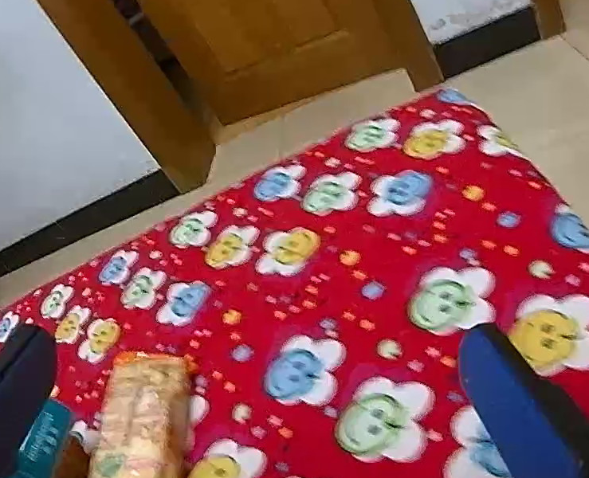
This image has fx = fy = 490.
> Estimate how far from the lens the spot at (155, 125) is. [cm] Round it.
That's 157cm.
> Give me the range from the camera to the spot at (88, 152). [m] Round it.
1.64m, roughly.
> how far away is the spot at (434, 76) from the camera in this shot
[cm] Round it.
141cm or so.
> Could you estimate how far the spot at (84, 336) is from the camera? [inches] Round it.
About 13in from the camera.
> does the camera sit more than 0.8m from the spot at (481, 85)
yes
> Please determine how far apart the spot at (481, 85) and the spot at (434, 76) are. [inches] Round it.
About 6in apart.
